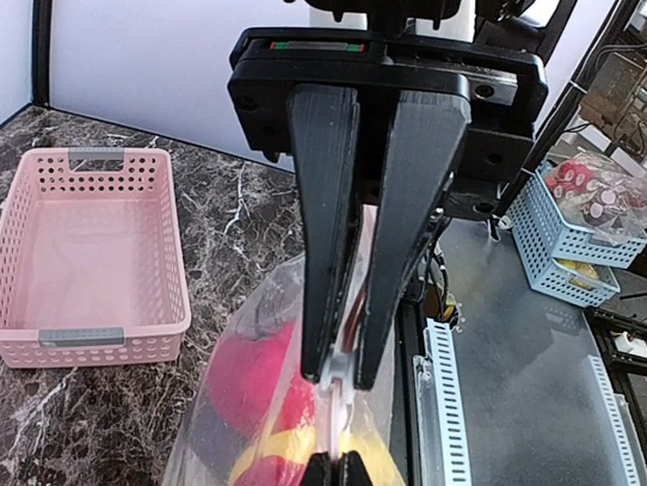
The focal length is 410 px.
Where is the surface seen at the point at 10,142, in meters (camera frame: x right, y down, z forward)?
(-0.542, -0.176, 0.550)

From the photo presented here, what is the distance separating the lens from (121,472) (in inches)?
11.97

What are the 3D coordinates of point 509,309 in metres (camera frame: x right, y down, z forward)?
(0.324, 0.116, 0.659)

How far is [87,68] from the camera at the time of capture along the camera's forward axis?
2.197 feet

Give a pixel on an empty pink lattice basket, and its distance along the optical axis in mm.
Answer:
(87, 251), 465 mm

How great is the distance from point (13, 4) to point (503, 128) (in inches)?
32.22

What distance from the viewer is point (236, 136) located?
0.762 metres

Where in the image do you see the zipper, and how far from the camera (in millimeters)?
[339,422], 96 millimeters

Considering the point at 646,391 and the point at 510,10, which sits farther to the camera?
the point at 646,391

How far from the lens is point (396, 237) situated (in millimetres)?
100

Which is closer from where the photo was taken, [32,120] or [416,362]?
[416,362]

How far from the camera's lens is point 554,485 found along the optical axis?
42.4 cm

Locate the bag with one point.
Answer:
[211, 442]

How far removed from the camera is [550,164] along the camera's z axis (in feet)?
2.444

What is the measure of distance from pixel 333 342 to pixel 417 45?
0.090 meters

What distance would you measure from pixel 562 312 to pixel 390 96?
78.0cm

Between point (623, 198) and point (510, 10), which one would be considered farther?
point (623, 198)

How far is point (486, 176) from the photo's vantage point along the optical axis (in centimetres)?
13.9

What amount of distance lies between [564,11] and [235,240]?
509 mm

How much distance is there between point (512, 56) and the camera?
10.8 centimetres
